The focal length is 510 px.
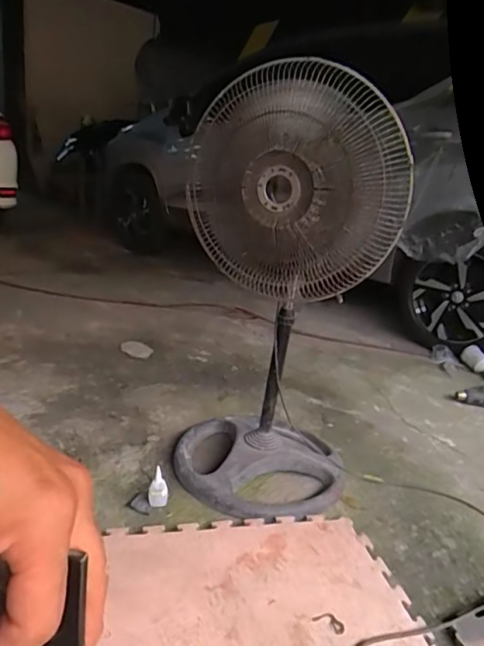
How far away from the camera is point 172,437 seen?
1.580 meters

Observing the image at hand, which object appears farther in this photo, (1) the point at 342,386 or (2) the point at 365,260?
(1) the point at 342,386

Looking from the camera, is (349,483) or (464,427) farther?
(464,427)

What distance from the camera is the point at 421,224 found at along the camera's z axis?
256.6cm

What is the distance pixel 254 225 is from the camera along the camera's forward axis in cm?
109.6

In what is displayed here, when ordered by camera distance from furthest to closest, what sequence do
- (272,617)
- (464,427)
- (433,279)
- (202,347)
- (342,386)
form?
(433,279)
(202,347)
(342,386)
(464,427)
(272,617)

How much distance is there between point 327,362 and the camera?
237.0 cm

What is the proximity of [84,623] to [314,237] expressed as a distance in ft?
3.069

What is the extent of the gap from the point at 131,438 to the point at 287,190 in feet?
2.933

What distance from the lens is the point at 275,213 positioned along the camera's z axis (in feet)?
3.506

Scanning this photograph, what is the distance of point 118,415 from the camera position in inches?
67.11

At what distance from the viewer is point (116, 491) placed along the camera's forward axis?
1.303m

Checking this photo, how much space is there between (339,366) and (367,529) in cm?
111.0

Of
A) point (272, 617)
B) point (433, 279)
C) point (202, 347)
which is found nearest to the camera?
point (272, 617)

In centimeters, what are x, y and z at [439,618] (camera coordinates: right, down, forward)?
(40.4, 60.4, 105.1)

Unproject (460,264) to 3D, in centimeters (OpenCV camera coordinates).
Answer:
(106.4, -28.5, 250.2)

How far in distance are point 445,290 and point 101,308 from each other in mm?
1767

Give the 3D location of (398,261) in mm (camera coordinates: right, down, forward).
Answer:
(827, -326, 2715)

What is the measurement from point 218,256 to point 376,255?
354 mm

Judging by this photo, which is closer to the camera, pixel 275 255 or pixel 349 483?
pixel 275 255

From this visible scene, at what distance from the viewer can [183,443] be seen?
149.4 centimetres

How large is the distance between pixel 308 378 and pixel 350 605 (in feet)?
3.899

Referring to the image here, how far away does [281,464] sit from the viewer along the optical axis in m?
1.426
